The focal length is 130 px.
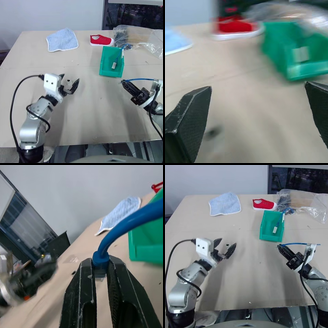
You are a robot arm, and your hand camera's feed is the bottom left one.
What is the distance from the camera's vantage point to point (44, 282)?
300mm

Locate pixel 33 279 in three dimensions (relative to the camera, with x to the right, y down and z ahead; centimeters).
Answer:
(-10.2, 6.9, 28.6)

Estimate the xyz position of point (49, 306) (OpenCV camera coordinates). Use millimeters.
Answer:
(-85, 161, 362)

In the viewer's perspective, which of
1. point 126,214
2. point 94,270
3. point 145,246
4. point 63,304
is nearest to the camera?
point 63,304

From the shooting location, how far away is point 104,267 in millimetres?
87

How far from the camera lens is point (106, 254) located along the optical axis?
8.4 cm

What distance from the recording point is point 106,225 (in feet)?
1.877

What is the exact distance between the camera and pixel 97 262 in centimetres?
8.4

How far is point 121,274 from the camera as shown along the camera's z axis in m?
0.069

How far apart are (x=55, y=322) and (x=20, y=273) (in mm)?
128

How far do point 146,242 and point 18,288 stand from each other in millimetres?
265

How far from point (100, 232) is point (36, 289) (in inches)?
14.44

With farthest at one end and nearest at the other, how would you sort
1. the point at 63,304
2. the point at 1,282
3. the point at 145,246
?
1. the point at 1,282
2. the point at 145,246
3. the point at 63,304

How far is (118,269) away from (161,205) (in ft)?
0.131

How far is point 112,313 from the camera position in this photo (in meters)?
0.068

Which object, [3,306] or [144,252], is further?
[3,306]

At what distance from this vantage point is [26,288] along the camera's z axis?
11.19 inches

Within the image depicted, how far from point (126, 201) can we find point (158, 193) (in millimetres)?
347

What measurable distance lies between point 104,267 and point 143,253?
135 mm

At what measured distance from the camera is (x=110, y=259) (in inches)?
3.33

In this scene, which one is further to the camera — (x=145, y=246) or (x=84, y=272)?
(x=145, y=246)

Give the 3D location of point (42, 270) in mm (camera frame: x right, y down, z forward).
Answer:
(-83, 52, 290)

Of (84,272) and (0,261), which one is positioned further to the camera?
(0,261)
